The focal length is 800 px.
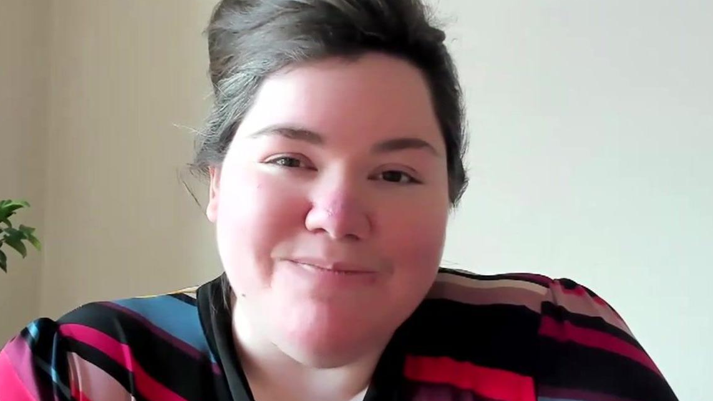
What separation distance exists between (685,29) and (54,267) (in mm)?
1252

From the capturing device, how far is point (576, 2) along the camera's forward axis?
53.9 inches

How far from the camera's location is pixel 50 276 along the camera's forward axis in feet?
5.26

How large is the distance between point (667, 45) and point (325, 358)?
36.2 inches

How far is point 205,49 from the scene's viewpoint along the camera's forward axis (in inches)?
62.4

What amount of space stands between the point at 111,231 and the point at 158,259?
117 millimetres

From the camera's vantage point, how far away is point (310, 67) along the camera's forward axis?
2.25ft

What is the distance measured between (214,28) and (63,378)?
36 cm

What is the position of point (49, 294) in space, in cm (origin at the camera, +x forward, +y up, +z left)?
(159, -19, 62)

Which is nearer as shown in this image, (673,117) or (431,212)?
(431,212)

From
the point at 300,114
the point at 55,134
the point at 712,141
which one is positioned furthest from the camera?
the point at 55,134

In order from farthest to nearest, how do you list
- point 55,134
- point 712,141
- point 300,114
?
1. point 55,134
2. point 712,141
3. point 300,114

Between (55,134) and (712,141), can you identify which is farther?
(55,134)

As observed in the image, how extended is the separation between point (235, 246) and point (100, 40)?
3.74ft

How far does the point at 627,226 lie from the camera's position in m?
1.28

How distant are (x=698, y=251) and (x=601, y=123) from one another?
254 mm

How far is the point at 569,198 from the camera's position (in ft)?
4.31

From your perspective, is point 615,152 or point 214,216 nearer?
point 214,216

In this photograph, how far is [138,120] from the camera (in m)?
1.60

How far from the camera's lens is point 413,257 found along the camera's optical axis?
66 centimetres

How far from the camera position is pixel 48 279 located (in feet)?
5.26

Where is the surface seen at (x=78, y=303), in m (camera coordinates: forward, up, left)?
(1.57, -0.21, 0.55)

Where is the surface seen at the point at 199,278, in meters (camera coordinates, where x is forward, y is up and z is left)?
(1.51, -0.15, 0.30)
